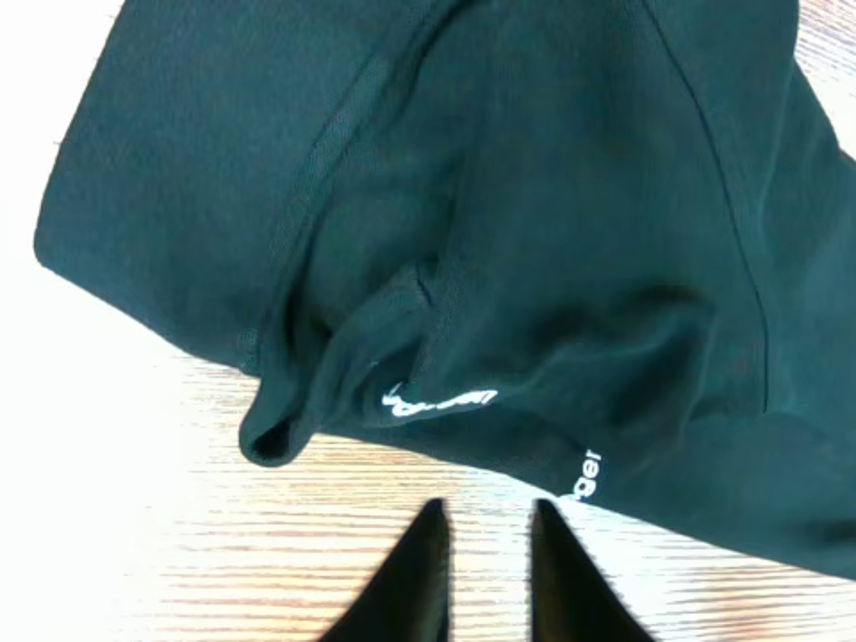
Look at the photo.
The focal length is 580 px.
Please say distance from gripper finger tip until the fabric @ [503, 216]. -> ~128 mm
